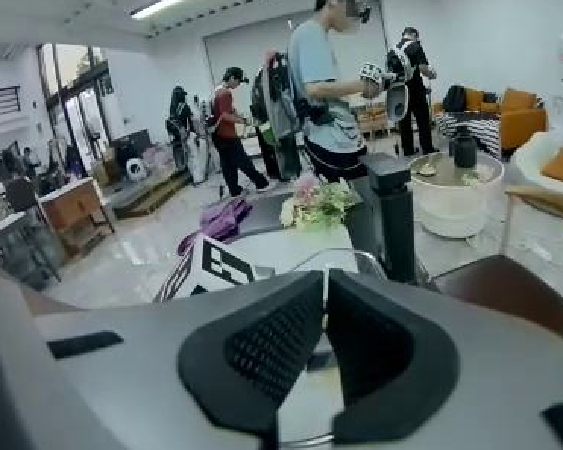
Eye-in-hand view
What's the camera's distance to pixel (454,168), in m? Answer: 1.072m.
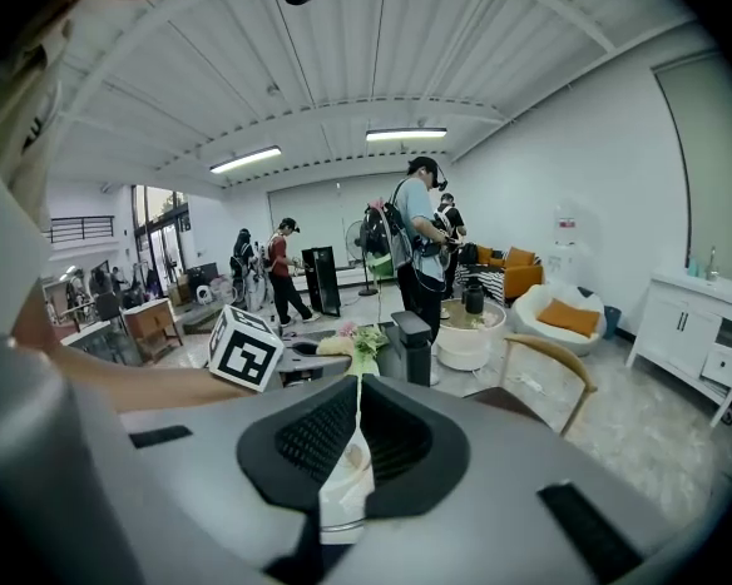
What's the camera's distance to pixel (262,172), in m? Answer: 3.367m.
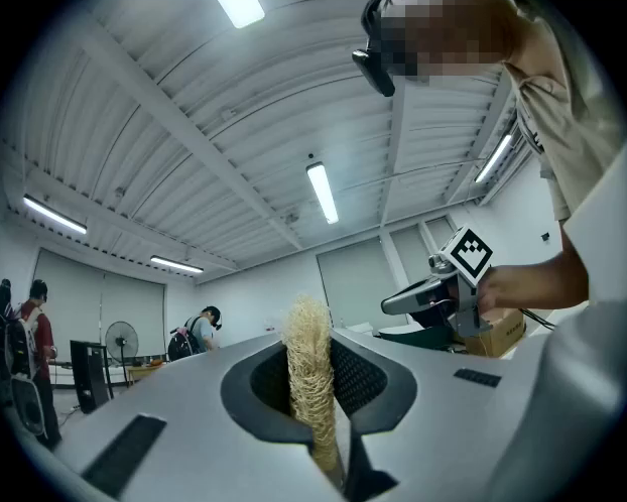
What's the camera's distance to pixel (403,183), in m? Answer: 2.311m.
